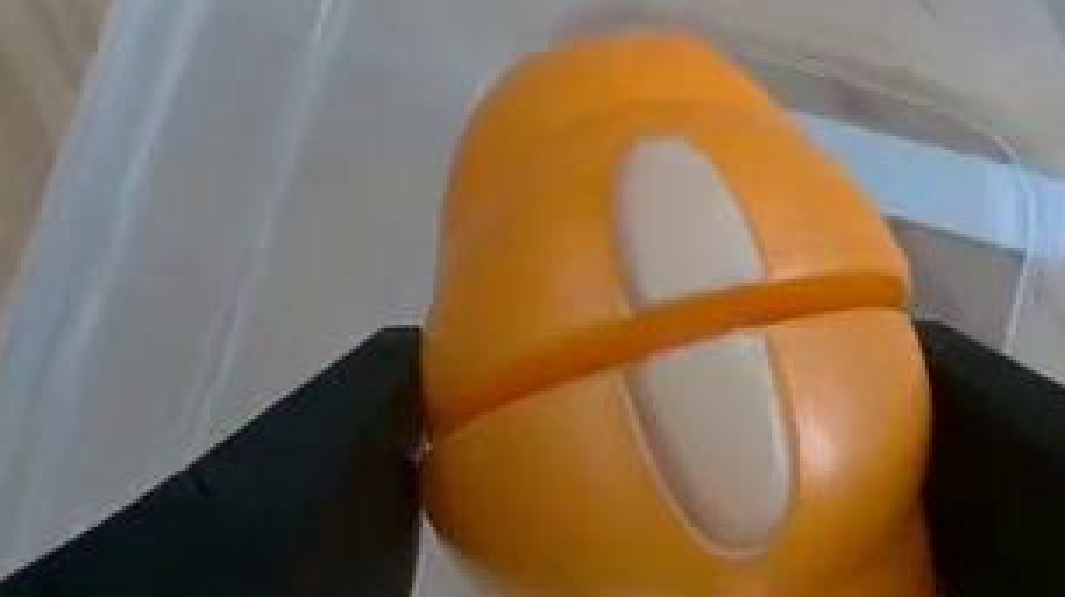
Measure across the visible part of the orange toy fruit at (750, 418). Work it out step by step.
Physical size: about 3.8 cm
Opposite edges: (427, 418), (927, 418)
Size in pixels = 927 - 427 = 500 px
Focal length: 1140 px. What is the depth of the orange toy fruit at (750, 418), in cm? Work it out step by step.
Distance = focal length * physical size / size in pixels = 1140 * 3.8 / 500 = 8.7 cm
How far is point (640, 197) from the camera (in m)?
0.084
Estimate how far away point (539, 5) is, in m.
0.178
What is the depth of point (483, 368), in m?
0.085
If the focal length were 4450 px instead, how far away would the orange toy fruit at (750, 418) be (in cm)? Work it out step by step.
Distance = focal length * physical size / size in pixels = 4450 * 3.8 / 500 = 33.8 cm
